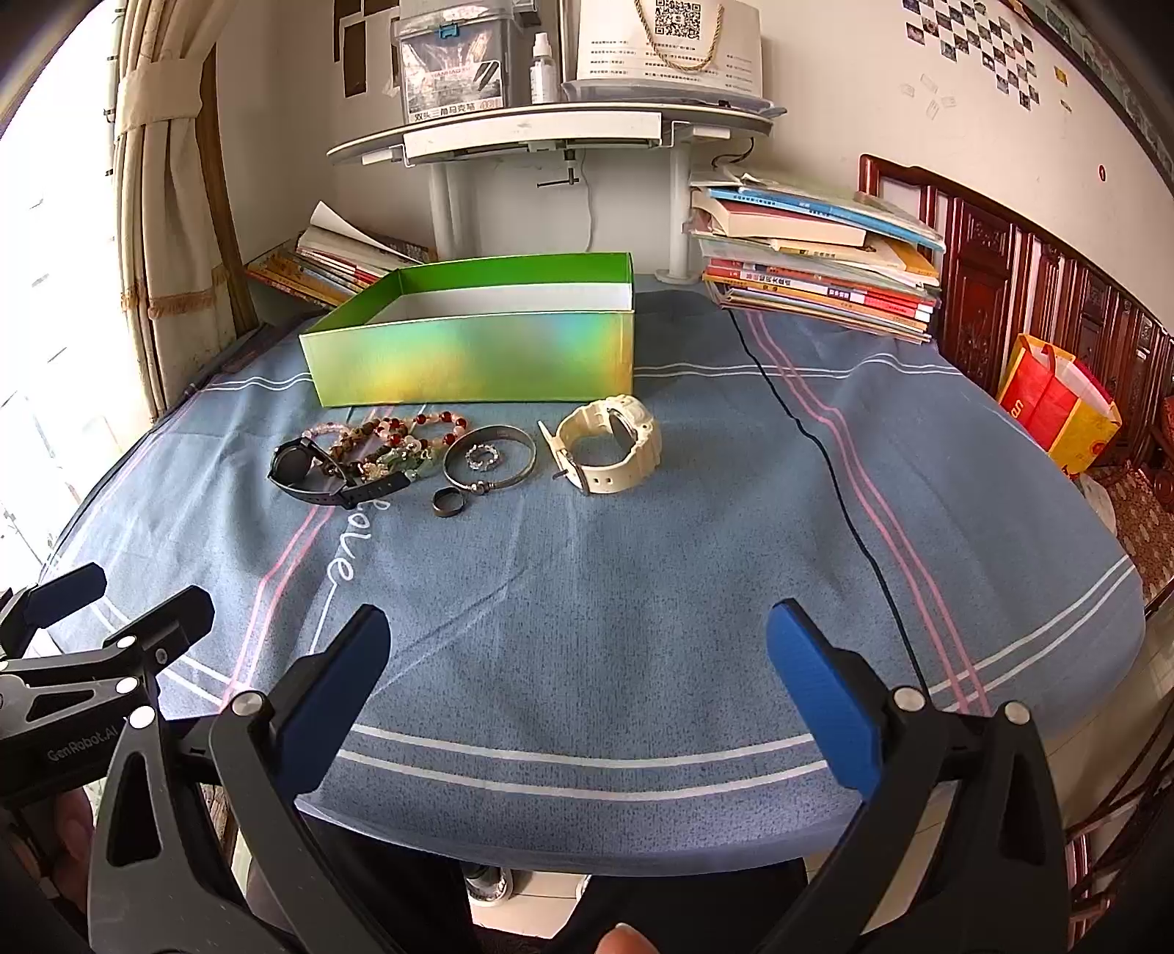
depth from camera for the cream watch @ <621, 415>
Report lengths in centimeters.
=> 26.3 cm
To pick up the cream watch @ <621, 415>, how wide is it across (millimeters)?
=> 62 mm
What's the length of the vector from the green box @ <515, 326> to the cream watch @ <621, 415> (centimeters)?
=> 10.3 cm
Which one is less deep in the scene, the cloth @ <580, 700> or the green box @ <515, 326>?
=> the cloth
